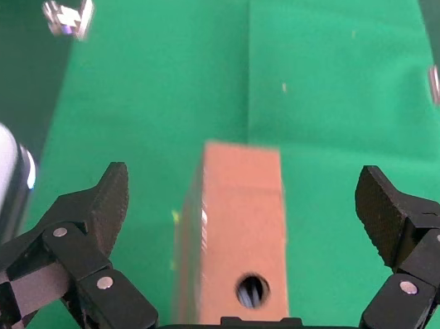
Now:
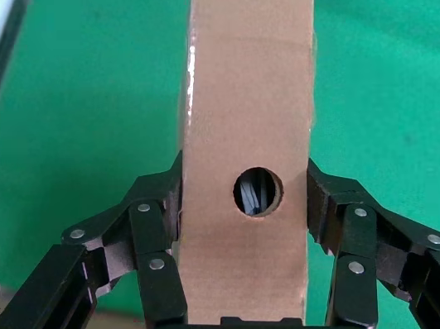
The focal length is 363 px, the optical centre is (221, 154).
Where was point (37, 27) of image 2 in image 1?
[48, 200]
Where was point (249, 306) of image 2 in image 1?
out of view
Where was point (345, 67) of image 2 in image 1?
[304, 182]
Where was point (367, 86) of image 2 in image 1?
[326, 193]
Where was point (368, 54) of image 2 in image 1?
[319, 167]
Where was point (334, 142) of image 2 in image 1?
[311, 246]
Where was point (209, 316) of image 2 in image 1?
out of view
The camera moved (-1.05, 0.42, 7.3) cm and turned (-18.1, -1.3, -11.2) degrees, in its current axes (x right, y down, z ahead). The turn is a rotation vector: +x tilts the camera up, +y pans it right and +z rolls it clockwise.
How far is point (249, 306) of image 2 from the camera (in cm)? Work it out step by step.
Match in image 1: out of view, so can't triangulate
Depth by eye ≈ 13.6 cm
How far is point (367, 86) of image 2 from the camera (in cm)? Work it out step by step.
Match in image 1: (326, 193)
Lens distortion: small
Without the rotation = (326, 193) rotated by (18.1, 1.3, 11.2) degrees = (337, 99)
Disparity in x = 337 − 367 = -30 px
Pixels from centre = 337 − 221 = 116 px
Depth = (focal length × move right − pixels from centre × move ahead) ÷ disparity = (363 × (-1.05) − 116 × 7.3) ÷ (-30) = (-381.15 − 846.8) ÷ (-30) = -1227.95 ÷ (-30) = 40.9 cm
